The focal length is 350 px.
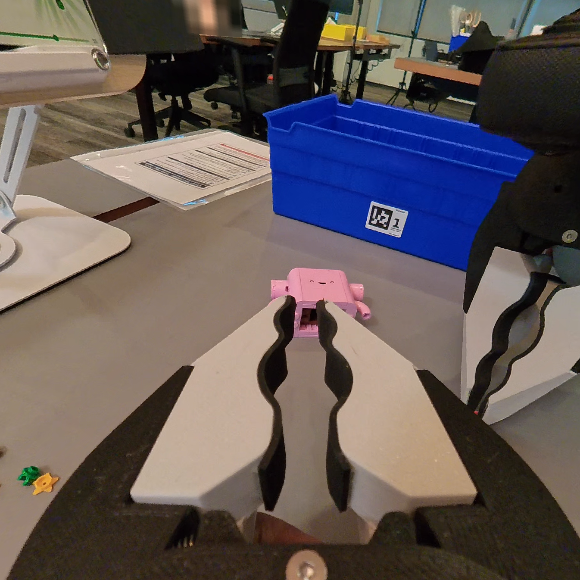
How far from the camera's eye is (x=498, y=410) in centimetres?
17.9

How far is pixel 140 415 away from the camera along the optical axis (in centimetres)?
8.0

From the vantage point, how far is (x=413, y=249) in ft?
1.244

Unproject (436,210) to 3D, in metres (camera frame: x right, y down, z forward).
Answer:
(0.145, -0.074, 0.344)

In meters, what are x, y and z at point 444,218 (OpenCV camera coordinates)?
(0.154, -0.068, 0.345)

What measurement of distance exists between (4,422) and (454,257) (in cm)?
38.4

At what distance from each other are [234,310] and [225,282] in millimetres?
39

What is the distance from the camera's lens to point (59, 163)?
49.0 cm

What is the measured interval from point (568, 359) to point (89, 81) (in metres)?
0.333

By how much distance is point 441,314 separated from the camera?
0.987ft

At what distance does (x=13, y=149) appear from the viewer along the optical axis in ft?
1.015

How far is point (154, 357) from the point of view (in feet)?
0.770

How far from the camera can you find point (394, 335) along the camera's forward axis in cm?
27.3

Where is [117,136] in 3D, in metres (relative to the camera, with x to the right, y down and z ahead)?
(-1.240, -1.084, 2.826)

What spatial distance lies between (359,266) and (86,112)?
12.186 ft

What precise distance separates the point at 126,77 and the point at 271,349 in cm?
29.3

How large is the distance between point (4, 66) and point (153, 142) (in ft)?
1.341

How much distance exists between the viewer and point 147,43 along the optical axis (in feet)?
1.039
